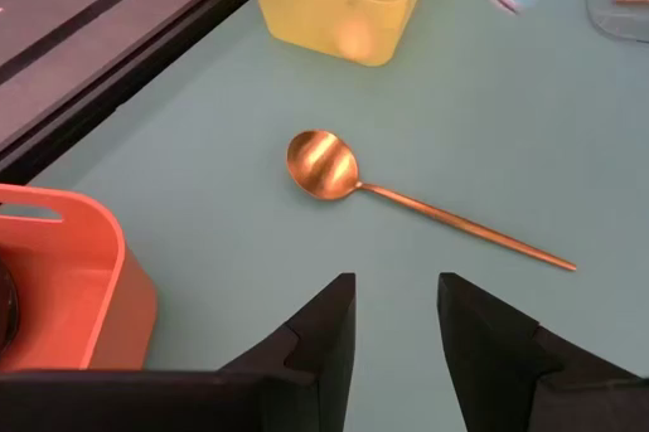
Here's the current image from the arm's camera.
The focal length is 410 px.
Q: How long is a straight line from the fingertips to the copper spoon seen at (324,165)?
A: It measures 17.0 cm.
